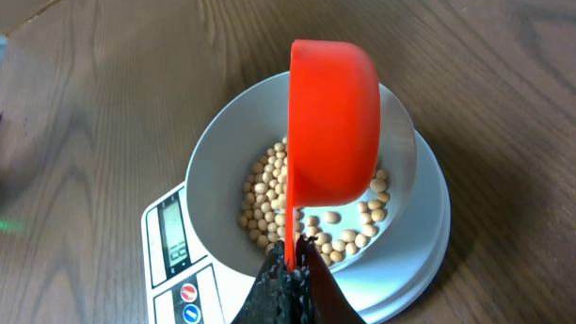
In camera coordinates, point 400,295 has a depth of 0.156 m.
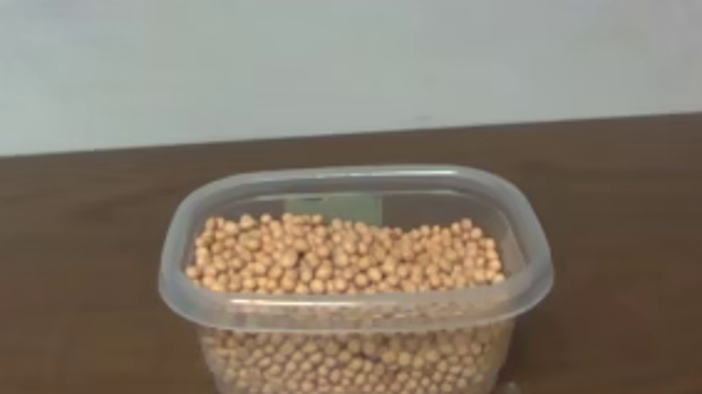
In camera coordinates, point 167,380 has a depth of 0.369 m.
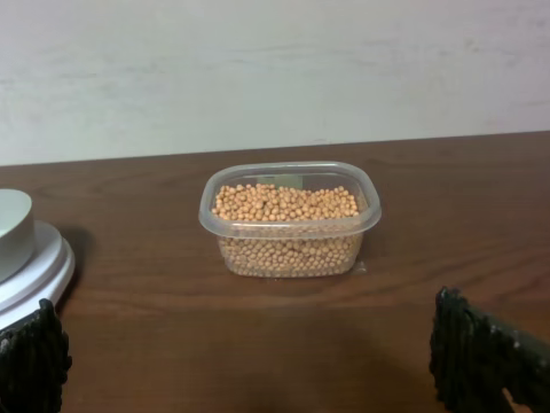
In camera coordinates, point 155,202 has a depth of 0.482 m.
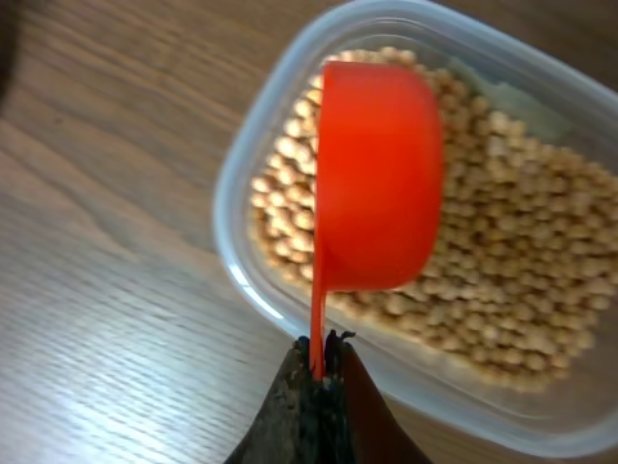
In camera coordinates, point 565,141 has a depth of 0.150 m.
